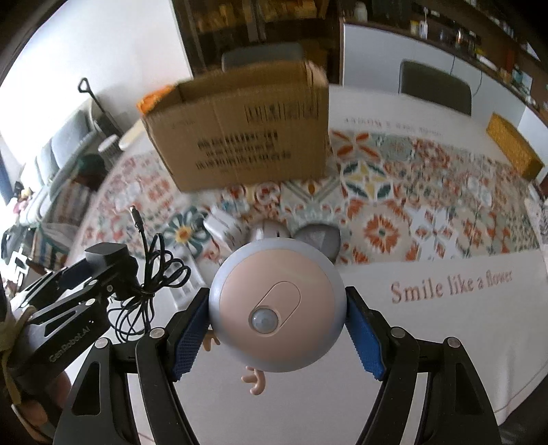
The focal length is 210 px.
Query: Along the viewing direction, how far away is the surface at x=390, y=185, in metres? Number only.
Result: 0.294
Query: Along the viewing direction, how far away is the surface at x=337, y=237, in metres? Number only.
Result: 0.230
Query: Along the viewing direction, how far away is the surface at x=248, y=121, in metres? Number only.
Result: 0.219
